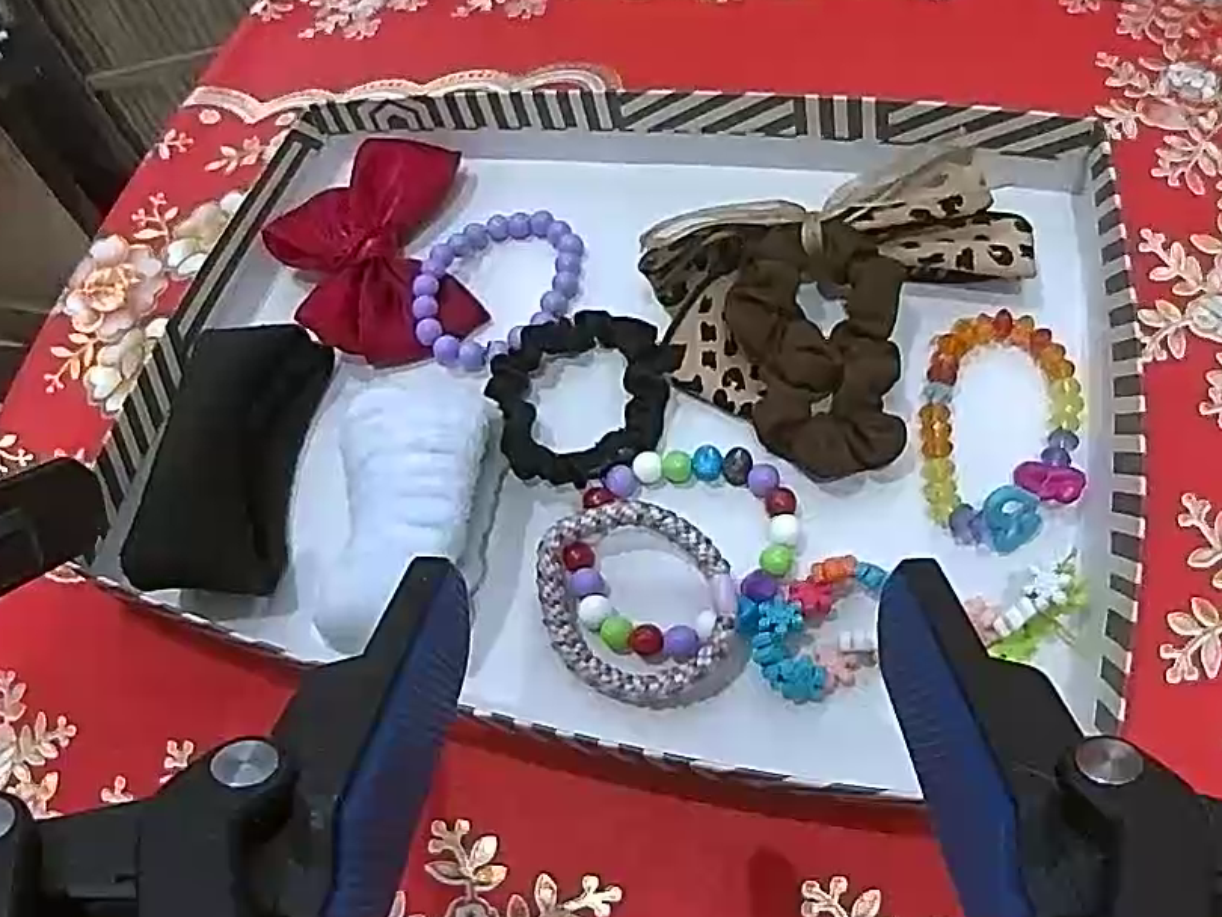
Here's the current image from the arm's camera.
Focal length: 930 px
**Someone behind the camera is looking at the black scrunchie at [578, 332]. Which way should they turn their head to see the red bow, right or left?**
left

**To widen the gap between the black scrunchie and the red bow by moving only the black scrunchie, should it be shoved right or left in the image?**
right

